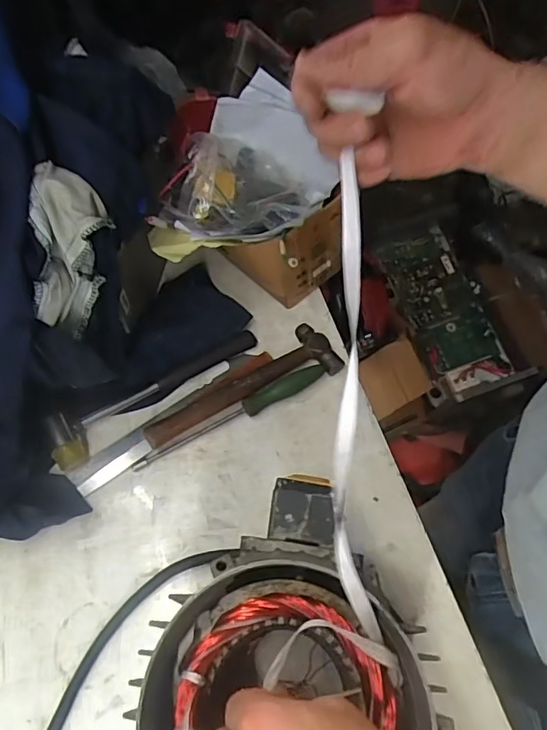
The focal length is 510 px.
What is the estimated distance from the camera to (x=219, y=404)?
0.570 meters

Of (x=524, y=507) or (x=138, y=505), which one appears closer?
(x=524, y=507)

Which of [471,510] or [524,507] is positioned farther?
[471,510]

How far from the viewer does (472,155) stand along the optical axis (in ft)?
0.993

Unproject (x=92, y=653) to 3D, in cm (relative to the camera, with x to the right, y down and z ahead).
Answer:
(-17.0, 27.2, 46.8)

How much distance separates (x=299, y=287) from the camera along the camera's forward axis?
0.646 meters

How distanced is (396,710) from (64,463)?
0.393m

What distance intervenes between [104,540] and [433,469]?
82.1 centimetres

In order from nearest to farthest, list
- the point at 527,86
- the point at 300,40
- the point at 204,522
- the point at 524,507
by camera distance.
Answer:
the point at 527,86
the point at 524,507
the point at 204,522
the point at 300,40

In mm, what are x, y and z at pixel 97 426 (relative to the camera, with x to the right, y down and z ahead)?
(-205, 72, 581)

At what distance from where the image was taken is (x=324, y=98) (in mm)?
279

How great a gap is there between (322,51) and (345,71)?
2.0 cm

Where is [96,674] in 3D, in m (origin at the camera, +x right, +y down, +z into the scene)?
(-0.164, 0.287, 0.460)

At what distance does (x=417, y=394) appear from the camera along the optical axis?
1.052 m

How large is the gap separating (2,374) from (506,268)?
1433mm

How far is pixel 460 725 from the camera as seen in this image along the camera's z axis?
443 mm

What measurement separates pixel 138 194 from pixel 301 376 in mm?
266

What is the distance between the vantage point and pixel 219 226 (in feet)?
1.851

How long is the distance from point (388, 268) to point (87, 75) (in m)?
0.880

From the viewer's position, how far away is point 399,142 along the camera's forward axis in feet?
0.957

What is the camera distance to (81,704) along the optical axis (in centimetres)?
44.7

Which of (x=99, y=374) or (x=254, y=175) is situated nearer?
(x=99, y=374)

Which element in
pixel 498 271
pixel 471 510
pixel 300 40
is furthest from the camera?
pixel 300 40
